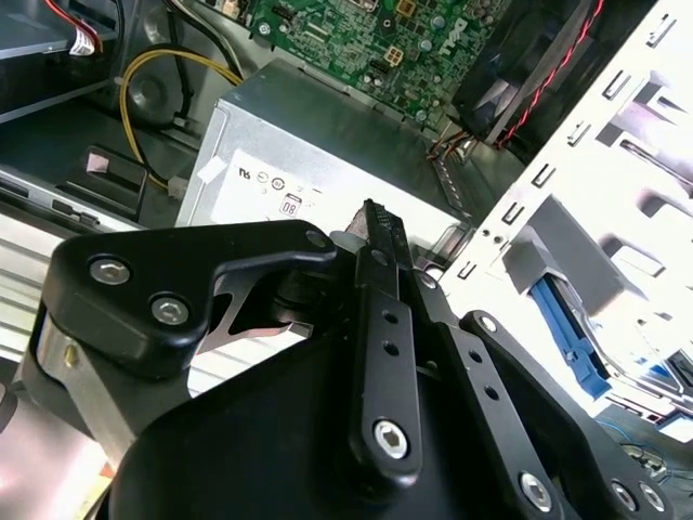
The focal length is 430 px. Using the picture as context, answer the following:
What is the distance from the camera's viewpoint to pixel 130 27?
308mm

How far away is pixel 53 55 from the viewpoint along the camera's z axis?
0.828 ft

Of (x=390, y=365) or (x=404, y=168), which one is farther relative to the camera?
(x=404, y=168)

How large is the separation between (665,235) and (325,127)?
340 mm

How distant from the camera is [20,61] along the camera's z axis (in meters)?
0.23

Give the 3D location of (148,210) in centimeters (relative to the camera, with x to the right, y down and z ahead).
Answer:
(-11.3, -2.7, 24.6)

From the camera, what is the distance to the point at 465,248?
8.53 inches

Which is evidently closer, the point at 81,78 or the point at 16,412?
the point at 81,78

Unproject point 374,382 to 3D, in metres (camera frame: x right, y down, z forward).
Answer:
(0.005, 0.021, 0.072)

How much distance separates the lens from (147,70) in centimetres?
33.0

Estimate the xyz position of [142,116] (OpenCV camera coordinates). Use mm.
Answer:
(-165, -115, 345)

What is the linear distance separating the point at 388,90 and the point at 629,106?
0.621 ft

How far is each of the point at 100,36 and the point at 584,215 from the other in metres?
0.40

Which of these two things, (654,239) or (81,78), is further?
(654,239)

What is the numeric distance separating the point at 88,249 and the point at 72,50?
0.25 meters

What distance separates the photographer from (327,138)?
225 mm

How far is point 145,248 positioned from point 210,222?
15.0 centimetres

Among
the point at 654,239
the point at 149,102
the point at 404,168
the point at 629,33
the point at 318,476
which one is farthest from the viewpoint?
the point at 654,239

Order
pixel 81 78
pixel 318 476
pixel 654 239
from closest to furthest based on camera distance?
pixel 318 476
pixel 81 78
pixel 654 239

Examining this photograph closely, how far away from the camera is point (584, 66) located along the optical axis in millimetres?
176

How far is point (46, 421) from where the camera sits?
15.80 inches

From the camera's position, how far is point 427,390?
0.286 ft

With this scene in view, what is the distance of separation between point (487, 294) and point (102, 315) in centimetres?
41.7
